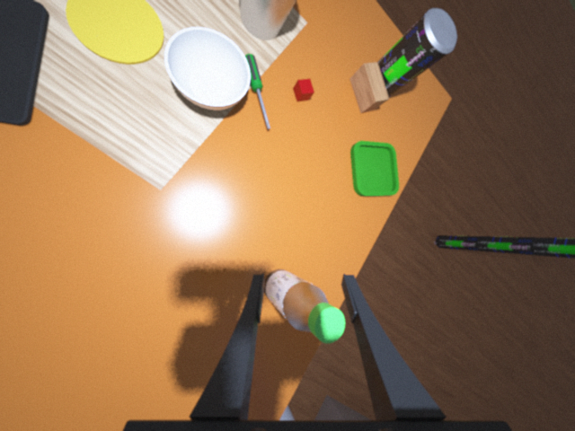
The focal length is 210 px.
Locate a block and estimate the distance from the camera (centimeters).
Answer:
[368,87], 36.2 centimeters

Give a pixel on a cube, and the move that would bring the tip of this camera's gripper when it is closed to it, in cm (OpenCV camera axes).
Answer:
(303, 90), offset (1.5, -23.3, 20.7)

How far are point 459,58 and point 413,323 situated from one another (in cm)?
209.1

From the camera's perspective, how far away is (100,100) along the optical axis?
0.256 m

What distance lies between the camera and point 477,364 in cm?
154.1

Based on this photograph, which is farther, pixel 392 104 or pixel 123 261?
pixel 392 104

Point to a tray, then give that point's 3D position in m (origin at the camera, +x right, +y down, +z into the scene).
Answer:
[374,169], at (0.162, -0.087, 0.394)

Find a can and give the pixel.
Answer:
(418,49)

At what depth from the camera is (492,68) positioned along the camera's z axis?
1.876 metres

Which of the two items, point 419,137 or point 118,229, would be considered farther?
point 419,137

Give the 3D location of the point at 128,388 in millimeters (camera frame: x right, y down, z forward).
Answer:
(-186, 203, 247)

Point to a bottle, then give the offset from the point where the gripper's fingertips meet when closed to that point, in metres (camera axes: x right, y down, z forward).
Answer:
(304,305), offset (0.007, 0.050, 0.080)

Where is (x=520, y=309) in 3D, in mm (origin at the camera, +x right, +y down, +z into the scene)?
(1968, 792, 1777)

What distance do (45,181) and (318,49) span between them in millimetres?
435

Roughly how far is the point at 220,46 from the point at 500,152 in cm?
250.8

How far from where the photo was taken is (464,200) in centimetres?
161.7

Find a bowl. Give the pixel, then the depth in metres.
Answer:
(207, 67), 0.298 metres

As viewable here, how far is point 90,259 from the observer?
0.243 metres

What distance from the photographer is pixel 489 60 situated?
1865mm

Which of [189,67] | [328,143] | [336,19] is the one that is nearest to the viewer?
[189,67]

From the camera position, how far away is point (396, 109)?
42.9cm

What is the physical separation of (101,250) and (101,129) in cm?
14.4

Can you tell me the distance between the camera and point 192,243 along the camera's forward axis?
0.281m
